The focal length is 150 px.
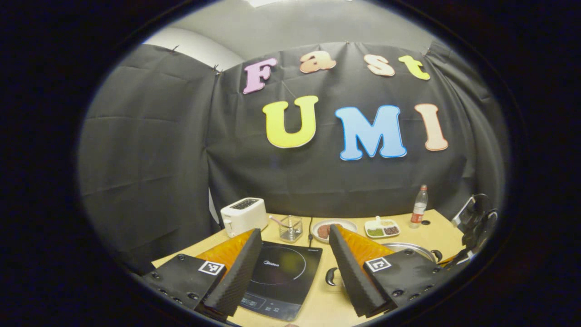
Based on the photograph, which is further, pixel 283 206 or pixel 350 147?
pixel 283 206

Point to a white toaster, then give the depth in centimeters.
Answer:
(243, 215), 58.5 centimeters

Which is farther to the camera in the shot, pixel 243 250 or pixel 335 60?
pixel 335 60

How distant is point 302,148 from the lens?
824mm

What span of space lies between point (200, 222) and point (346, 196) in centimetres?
100.5

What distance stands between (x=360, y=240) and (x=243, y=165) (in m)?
0.923

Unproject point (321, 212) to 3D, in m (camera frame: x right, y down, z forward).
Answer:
(0.177, 0.309, 0.799)

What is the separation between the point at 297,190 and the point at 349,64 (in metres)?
1.024

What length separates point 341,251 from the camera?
9.8cm

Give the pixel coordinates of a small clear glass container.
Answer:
(291, 228)

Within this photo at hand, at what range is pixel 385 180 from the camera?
2.177ft

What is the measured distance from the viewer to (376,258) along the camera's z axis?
0.228ft

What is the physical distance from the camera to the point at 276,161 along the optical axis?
876 mm

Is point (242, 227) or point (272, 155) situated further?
point (272, 155)

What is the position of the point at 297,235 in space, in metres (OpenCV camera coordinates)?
(0.030, 0.367, 0.604)

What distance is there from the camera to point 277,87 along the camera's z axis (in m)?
0.865

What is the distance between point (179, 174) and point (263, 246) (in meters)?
0.774

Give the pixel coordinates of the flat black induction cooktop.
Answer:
(279, 277)

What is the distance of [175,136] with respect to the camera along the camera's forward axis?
763 millimetres

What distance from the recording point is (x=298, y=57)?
80.7cm
